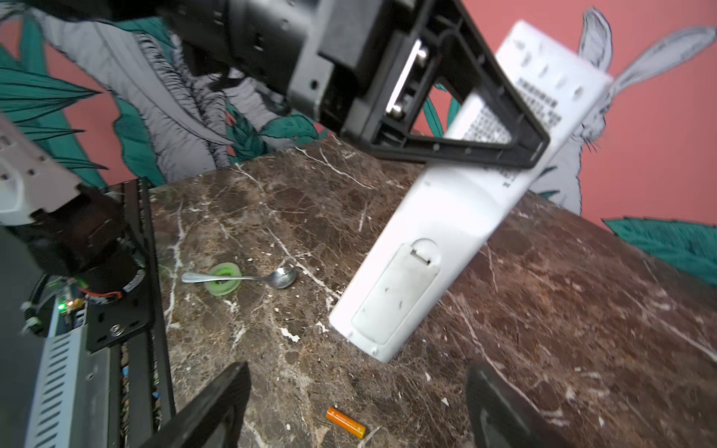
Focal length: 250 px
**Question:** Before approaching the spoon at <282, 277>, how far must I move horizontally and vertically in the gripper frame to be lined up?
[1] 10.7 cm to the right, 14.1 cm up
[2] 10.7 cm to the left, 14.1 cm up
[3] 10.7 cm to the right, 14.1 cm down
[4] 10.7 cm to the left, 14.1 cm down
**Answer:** 4

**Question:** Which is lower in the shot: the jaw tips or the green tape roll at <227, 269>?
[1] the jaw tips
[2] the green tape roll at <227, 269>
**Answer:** 1

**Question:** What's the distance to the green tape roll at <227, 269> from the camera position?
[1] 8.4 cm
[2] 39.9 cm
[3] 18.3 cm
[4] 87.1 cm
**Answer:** 2

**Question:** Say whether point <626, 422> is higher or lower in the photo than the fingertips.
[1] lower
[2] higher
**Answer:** 1

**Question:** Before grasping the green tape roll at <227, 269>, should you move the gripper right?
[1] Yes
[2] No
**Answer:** 2

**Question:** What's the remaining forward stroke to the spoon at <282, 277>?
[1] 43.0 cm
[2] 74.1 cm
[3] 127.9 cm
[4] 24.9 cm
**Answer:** 4

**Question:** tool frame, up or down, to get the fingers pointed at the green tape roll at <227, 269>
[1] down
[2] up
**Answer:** 1

